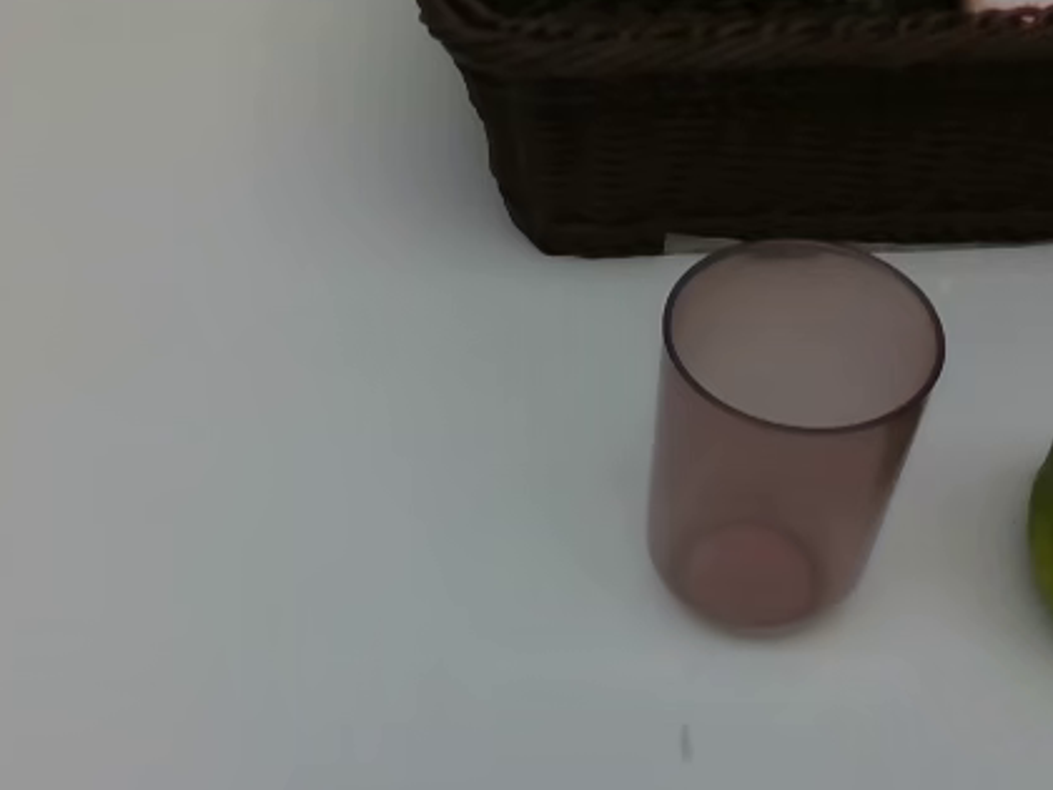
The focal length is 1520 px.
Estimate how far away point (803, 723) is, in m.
0.42
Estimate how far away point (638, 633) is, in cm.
43.9
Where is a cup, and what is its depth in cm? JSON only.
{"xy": [785, 432], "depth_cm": 35.5}
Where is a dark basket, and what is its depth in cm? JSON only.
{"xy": [843, 141], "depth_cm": 48.5}
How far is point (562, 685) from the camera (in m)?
0.43
